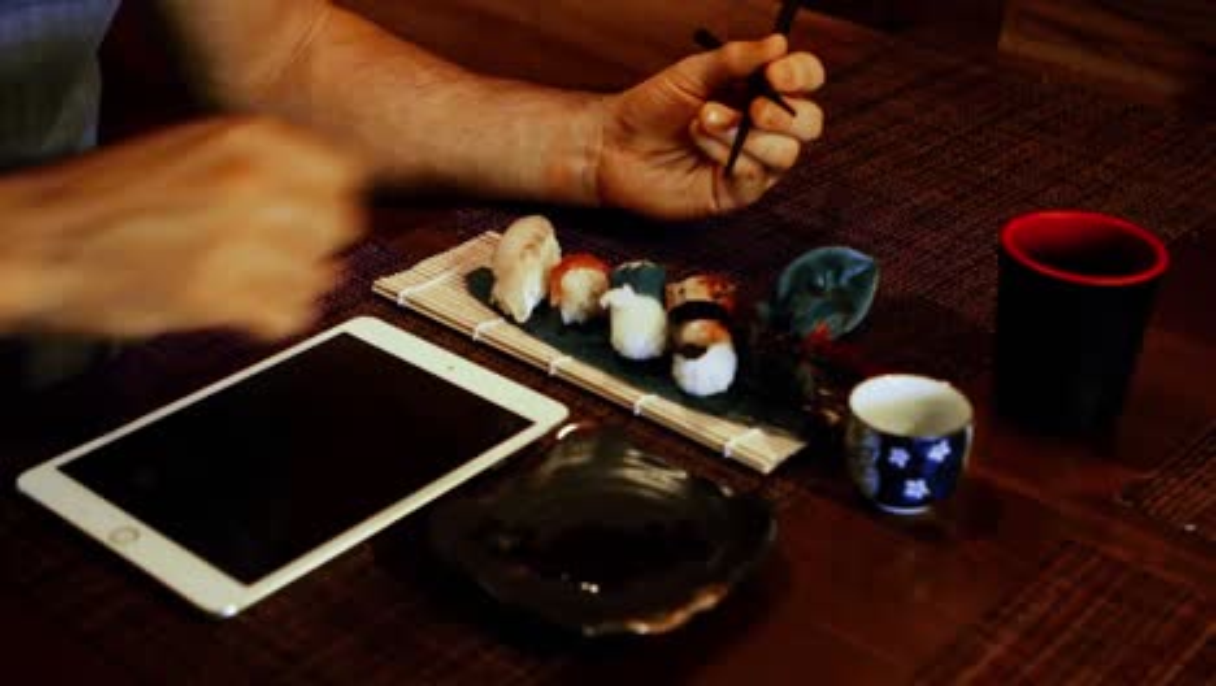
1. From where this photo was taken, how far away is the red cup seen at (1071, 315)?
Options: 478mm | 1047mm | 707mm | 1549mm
1047mm
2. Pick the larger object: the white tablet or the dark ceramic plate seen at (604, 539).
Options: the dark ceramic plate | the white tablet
the white tablet
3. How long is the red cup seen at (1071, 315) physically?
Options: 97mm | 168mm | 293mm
97mm
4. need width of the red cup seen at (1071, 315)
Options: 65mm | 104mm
65mm
